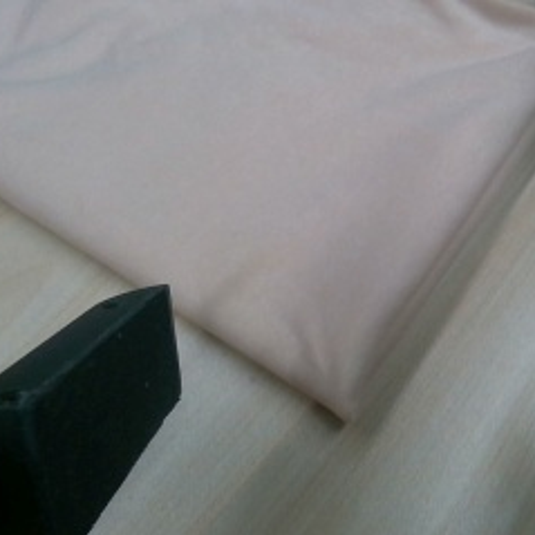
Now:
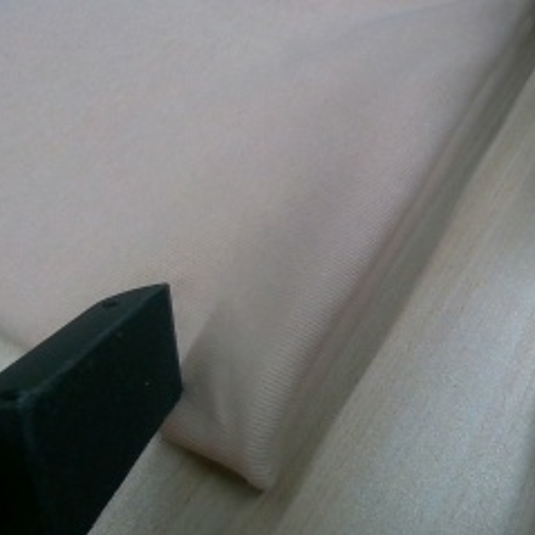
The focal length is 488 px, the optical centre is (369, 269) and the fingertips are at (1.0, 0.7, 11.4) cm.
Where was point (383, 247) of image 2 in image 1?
[448, 244]
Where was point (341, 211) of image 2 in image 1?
[415, 215]
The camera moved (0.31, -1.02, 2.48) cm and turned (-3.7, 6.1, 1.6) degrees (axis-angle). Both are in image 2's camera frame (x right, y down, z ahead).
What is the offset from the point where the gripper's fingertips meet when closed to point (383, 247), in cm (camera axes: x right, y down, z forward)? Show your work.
In image 1: (448, 244)
Lens distortion: small
Corrected for the turn = (448, 244) rotated by (3.7, -6.1, -1.6) degrees = (395, 211)
Parallax in y = 211 - 247 = -36 px
Pixels from centre = 211 - 269 = -58 px
Depth = (focal length × move down - pixels from centre × move ahead) / parallax = (488 × (-1.02) - (-58) × 2.48) / (-36) = (-497.76 - (-143.84)) / (-36) = -353.92 / (-36) = 9.8 cm
Right of the camera = (x - centre x) × depth / focal length = (383 - 369) × 9.8 / 488 = 0.3 cm
Down from the camera = (y - centre y) × depth / focal length = (247 - 269) × 9.8 / 488 = -0.4 cm
From the fingertips = (right, down, depth) - fingertips = (0.3, -0.4, 9.8) - (1.0, 0.7, 11.4) = (-0.7, -1.1, -1.6) cm
Between the fingers? maybe
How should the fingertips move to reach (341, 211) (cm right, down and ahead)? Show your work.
In image 1: (415, 215)
Lens distortion: small
Corrected for the turn = (415, 215) rotated by (3.7, -6.1, -1.6) degrees = (361, 183)
Parallax in y = 183 - 211 = -28 px
Pixels from centre = 183 - 269 = -86 px
Depth = (focal length × move down - pixels from centre × move ahead) / parallax = (488 × (-1.02) - (-86) × 2.48) / (-28) = (-497.76 - (-213.28)) / (-28) = -284.48 / (-28) = 10.2 cm
Right of the camera = (x - centre x) × depth / focal length = (341 - 369) × 10.2 / 488 = -0.6 cm
Down from the camera = (y - centre y) × depth / focal length = (211 - 269) × 10.2 / 488 = -1.2 cm
From the fingertips = (right, down, depth) - fingertips = (-0.6, -1.2, 10.2) - (1.0, 0.7, 11.4) = (-1.6, -1.9, -1.2) cm
Between the fingers? no
